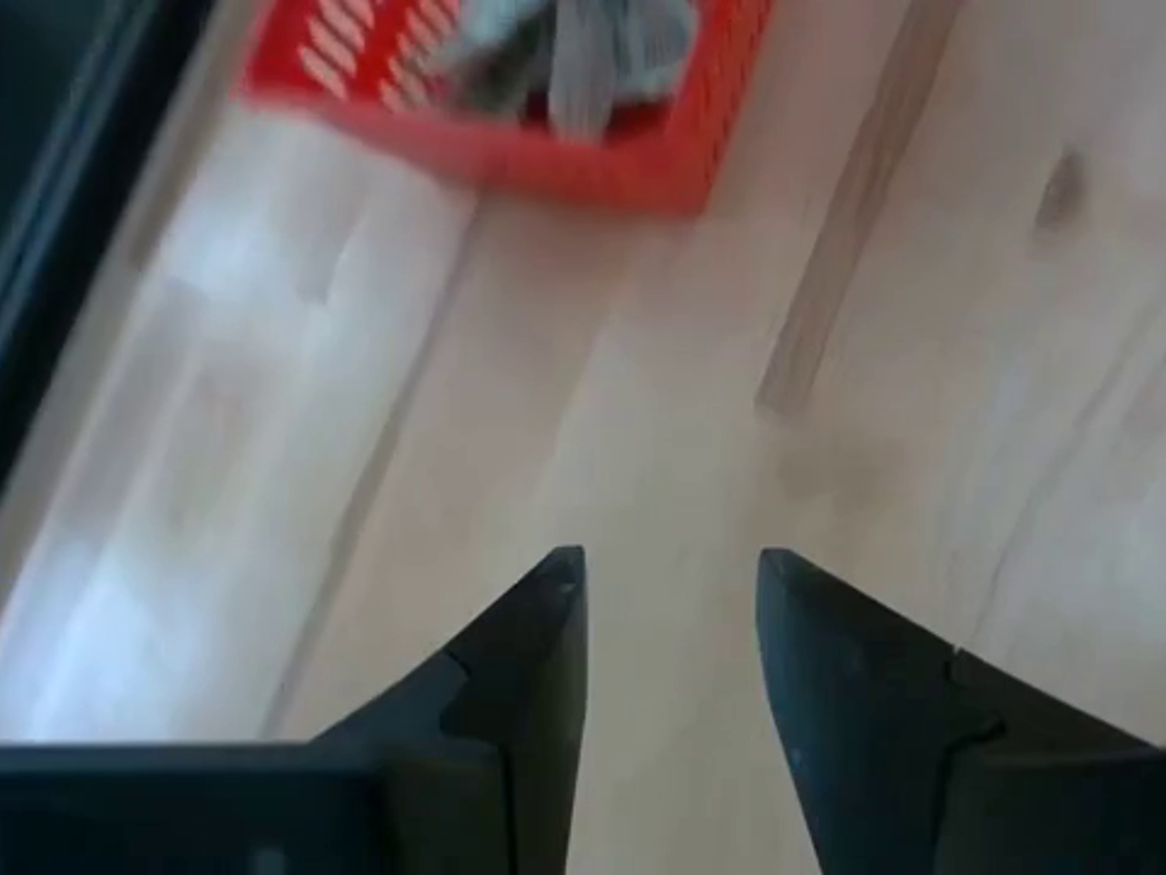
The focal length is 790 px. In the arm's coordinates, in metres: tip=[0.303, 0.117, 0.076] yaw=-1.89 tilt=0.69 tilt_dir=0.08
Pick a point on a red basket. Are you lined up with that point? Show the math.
Red basket: pixel (329, 69)
Spot straight below the gripper: (751, 615)
Gap right in the picture ≈ -0.091 m
Gap up in the picture ≈ 0.134 m
Picture right, in the arm's axes = (cos(yaw), sin(yaw)) = (cos(-1.89), sin(-1.89)) = (-0.314, -0.949)
Picture up, in the arm's axes = (-sin(yaw), cos(yaw)) = (0.949, -0.314)
Move = gap right × picture right + gap up × picture up = -0.091 × (-0.314, -0.949) + 0.134 × (0.949, -0.314) = (0.156, 0.044) m
Goal = tip + move = (0.303, 0.117) + (0.156, 0.044) = (0.459, 0.161) m
Distance to move = √(0.156² + 0.044²) = 0.162 m
Lined up (within 0.02 m)? 0.162 ≥ 0.02, so no
